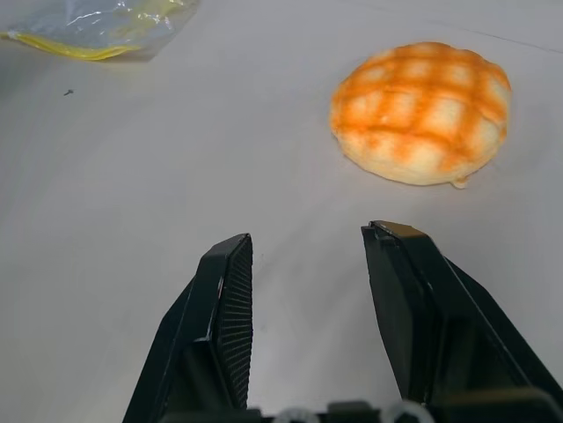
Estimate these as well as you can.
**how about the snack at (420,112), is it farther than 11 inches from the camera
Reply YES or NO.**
NO.

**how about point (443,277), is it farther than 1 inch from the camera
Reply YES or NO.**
YES.

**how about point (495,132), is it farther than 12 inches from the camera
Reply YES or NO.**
NO.

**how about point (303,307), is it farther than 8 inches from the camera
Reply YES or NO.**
NO.

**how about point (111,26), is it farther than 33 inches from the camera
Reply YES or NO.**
NO.

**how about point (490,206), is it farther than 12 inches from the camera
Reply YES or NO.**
NO.

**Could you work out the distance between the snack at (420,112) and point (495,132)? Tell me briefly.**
About 1.6 inches.

